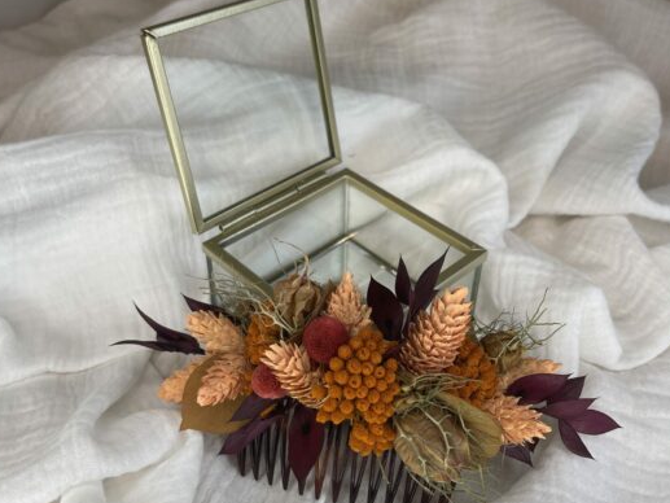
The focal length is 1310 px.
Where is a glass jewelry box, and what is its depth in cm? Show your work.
Location: (279, 153)
Opposite edges: (175, 21), (390, 285)
Size in pixels = √((390 − 175)² + (285 − 21)²) = 340 px
Physical size ≈ 11.4 cm
Distance = focal length × physical size ÷ size in pixels = 1310 × 11.4 ÷ 340 = 43.9 cm
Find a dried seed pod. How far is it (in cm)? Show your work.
Location: (432, 445)
Opposite edges: (408, 412), (458, 480)
Size in pixels = √((458 − 408)² + (480 − 412)²) = 84 px
Physical size ≈ 2.3 cm
Distance = focal length × physical size ÷ size in pixels = 1310 × 2.3 ÷ 84 = 35.9 cm
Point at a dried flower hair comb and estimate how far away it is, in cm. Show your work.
Location: (371, 389)
Opposite edges: (122, 342), (616, 424)
Size in pixels = √((616 − 122)² + (424 − 342)²) = 501 px
Physical size ≈ 14.2 cm
Distance = focal length × physical size ÷ size in pixels = 1310 × 14.2 ÷ 501 = 37.1 cm
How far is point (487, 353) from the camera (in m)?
0.379
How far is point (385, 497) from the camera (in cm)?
40.2
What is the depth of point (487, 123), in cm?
50.6
